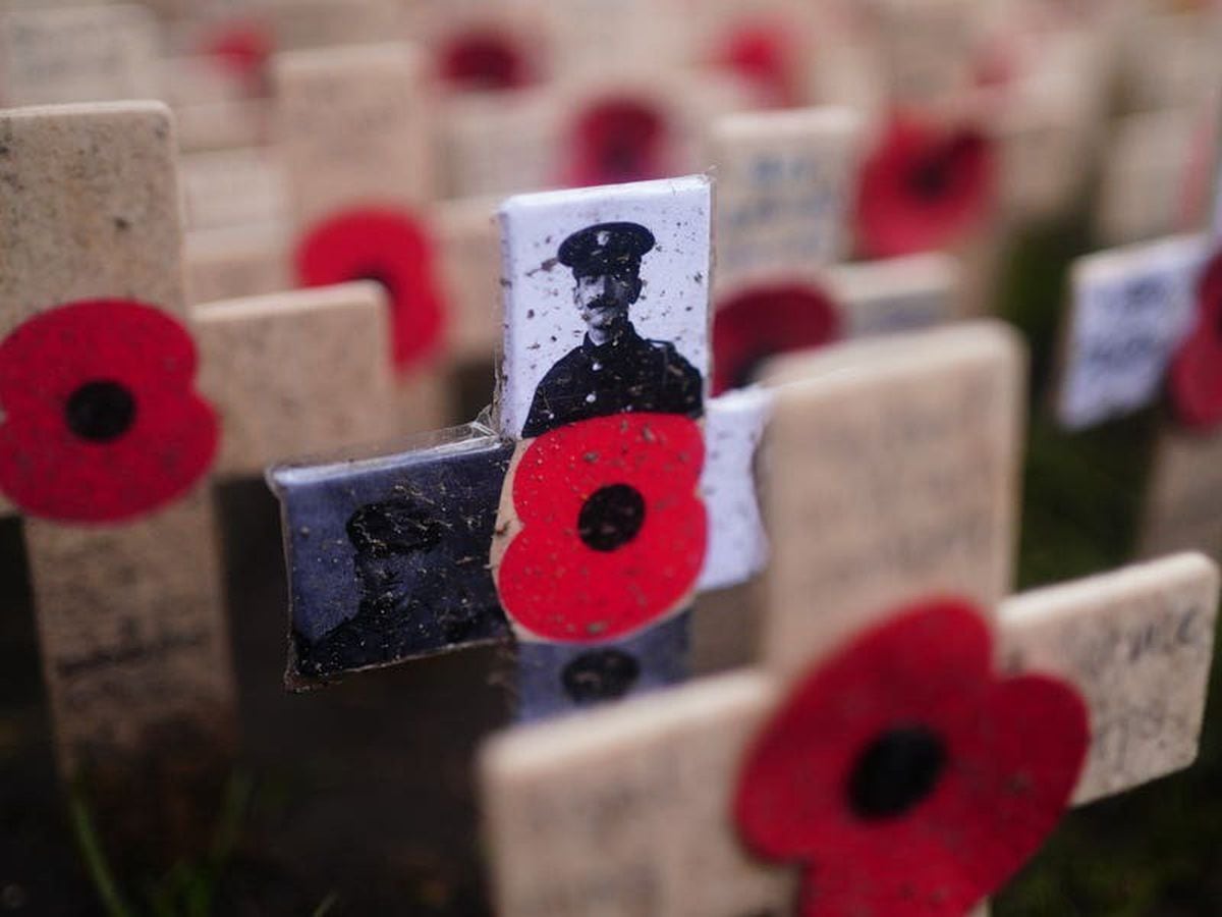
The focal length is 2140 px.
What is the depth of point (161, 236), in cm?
23.7
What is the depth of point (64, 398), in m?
0.240
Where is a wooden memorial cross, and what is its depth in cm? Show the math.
Pixel: (610, 489)
Edges: (306, 684), (709, 189)
Size in the image = sqrt((709 - 306)^2 + (684 - 189)^2) = 638 px
Actual size ≈ 6.6 cm
Distance from the camera = focal length * actual size / size in the image = 2140 * 6.6 / 638 = 22.1 cm
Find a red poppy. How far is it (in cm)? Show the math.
Pixel: (604, 526)
Edges: (543, 636), (667, 416)
Size in the image = sqrt((667 - 543)^2 + (636 - 416)^2) = 253 px
Actual size ≈ 2.7 cm
Distance from the camera = focal length * actual size / size in the image = 2140 * 2.7 / 253 = 22.8 cm
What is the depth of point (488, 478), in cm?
22.0
